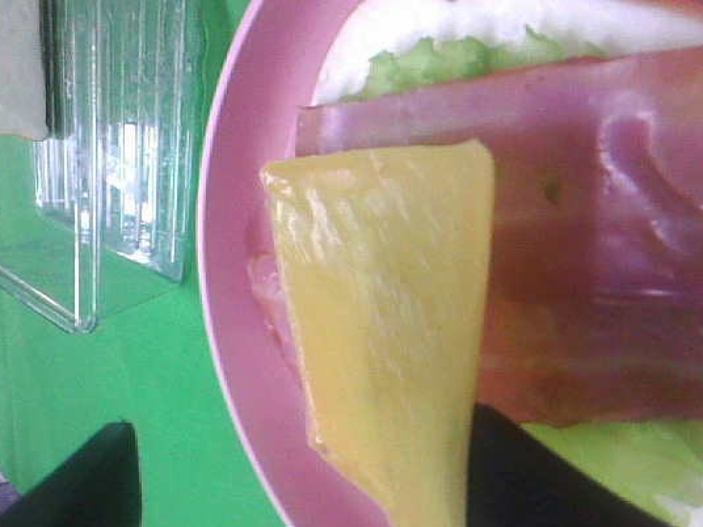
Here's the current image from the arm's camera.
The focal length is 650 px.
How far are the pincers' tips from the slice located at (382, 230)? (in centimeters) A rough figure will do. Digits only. 5
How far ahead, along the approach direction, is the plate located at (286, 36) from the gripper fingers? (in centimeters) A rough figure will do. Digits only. 8
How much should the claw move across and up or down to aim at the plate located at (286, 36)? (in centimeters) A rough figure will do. right by 0 / up by 7
